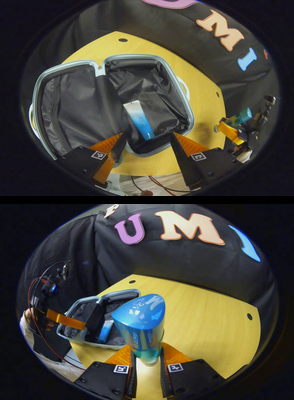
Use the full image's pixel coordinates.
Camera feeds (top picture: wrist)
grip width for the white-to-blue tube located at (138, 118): 38 millimeters
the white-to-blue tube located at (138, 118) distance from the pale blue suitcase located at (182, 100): 159 millimeters
